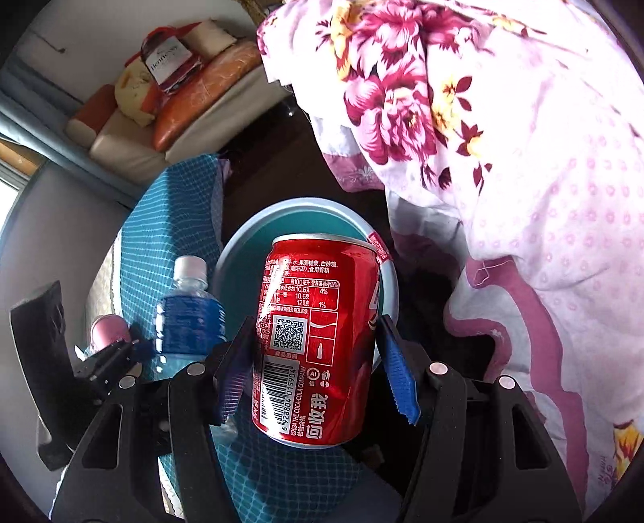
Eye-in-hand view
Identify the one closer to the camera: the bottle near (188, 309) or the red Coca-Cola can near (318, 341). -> red Coca-Cola can
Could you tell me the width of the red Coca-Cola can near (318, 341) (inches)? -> 2.0
